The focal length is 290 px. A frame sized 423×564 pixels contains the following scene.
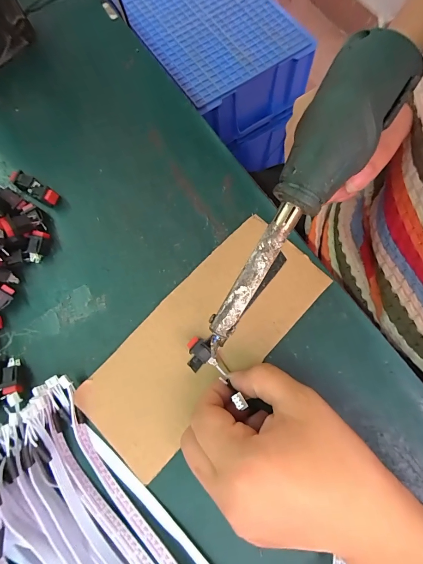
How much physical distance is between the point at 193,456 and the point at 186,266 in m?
0.133

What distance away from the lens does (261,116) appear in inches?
31.84

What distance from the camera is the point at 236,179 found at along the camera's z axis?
254 mm

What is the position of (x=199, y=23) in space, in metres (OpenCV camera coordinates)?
(-0.031, -0.652, 0.741)

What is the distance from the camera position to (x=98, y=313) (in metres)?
0.232

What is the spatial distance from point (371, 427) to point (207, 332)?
0.130m

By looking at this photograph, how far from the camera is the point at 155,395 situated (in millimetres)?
211

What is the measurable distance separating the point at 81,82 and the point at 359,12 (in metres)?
1.599

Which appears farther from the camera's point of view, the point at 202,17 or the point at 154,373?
the point at 202,17

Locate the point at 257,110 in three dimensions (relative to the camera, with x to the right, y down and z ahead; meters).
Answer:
(0.122, -0.458, 0.784)

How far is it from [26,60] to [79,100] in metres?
0.074

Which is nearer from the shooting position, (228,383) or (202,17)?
(228,383)

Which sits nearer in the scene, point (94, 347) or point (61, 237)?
point (94, 347)

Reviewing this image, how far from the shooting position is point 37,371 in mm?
221

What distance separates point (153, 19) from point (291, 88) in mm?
394

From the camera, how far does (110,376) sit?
0.709 feet

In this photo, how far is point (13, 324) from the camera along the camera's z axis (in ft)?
0.767

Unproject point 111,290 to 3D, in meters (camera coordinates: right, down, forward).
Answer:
(-0.080, 0.006, 0.237)

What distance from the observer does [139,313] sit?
230mm

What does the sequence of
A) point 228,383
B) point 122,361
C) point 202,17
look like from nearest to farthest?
point 228,383 < point 122,361 < point 202,17

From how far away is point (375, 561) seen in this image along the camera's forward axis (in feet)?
0.453

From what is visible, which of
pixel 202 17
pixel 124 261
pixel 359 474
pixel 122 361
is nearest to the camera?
pixel 359 474

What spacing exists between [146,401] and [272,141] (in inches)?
33.59
